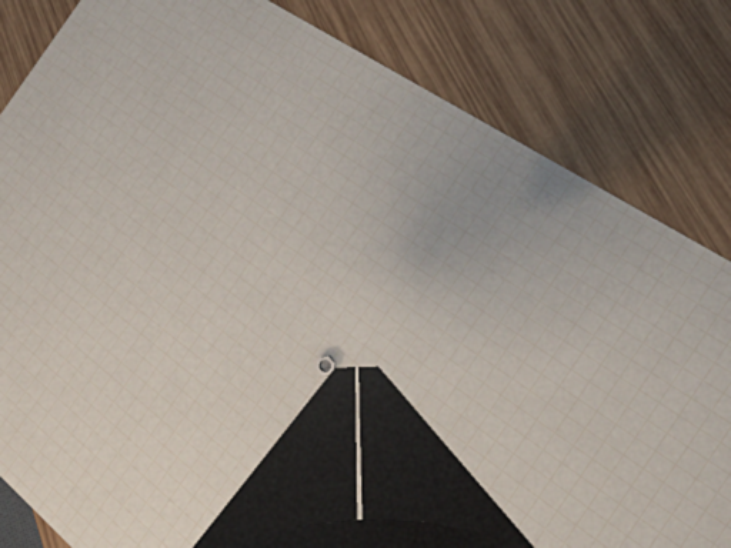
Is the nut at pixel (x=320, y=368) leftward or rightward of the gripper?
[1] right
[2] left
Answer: 2
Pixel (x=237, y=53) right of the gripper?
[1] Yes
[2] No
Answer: 2
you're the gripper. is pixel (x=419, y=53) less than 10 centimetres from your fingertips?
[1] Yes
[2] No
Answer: 2
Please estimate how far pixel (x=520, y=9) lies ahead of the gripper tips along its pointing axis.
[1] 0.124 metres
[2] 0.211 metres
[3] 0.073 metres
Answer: 1
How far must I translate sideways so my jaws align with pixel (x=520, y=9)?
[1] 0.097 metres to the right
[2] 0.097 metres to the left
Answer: 1
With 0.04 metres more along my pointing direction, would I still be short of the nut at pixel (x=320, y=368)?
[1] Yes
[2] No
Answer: 1
